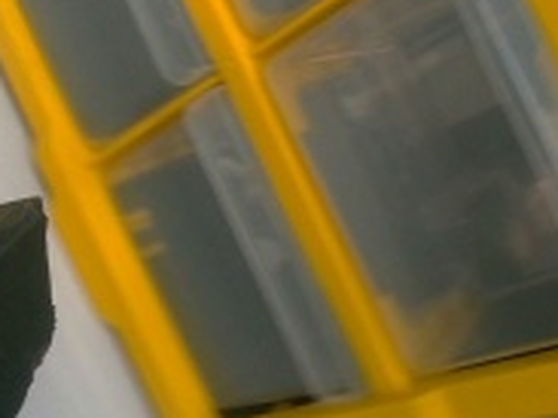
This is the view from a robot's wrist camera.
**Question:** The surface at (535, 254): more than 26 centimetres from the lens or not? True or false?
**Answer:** False

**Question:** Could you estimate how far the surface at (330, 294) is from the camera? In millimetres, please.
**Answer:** 218 millimetres

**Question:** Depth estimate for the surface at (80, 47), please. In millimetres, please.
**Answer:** 260 millimetres

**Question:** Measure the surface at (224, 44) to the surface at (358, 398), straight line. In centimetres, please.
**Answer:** 12.5 centimetres

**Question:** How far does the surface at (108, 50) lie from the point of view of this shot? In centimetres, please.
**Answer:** 25.2 centimetres

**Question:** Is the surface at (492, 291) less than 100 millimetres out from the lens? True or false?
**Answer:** False

